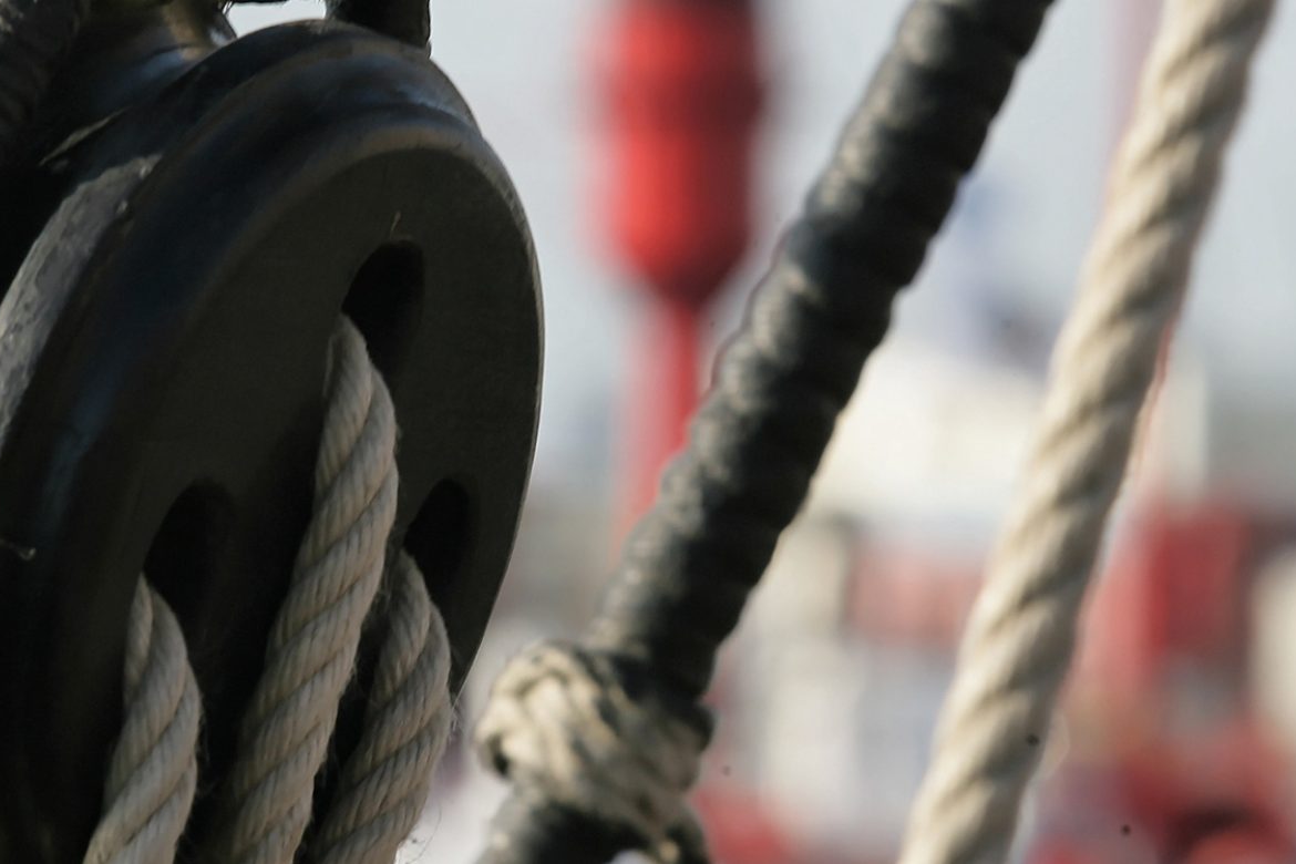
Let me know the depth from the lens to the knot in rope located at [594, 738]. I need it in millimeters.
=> 838
